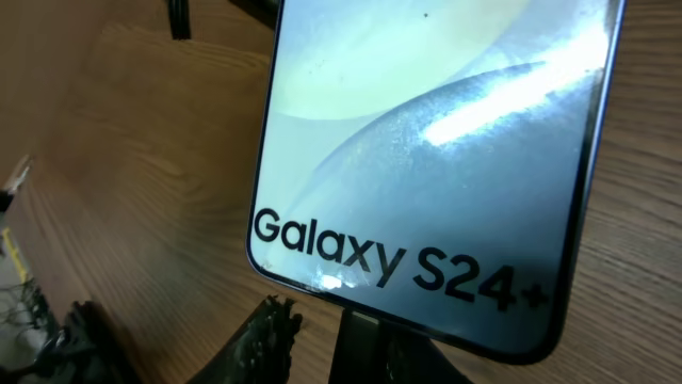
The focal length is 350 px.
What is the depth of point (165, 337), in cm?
35.3
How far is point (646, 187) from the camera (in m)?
0.194
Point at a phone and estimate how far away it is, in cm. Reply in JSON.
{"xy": [437, 95], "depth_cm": 7.2}
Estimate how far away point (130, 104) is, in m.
0.529
